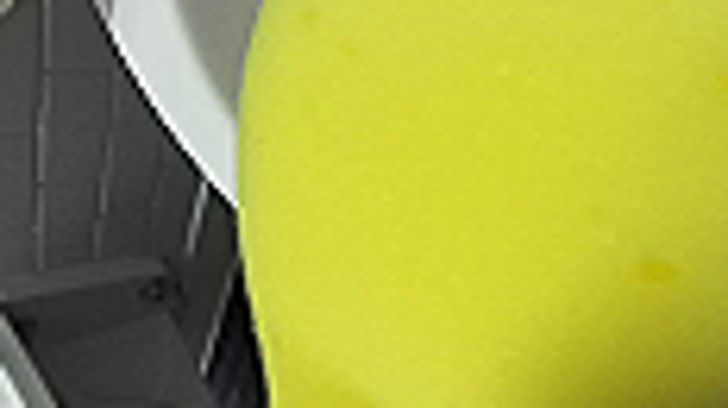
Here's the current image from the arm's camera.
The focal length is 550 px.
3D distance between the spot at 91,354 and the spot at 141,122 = 387 mm
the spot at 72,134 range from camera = 706 mm
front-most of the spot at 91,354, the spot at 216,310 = the spot at 91,354
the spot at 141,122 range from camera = 755 mm
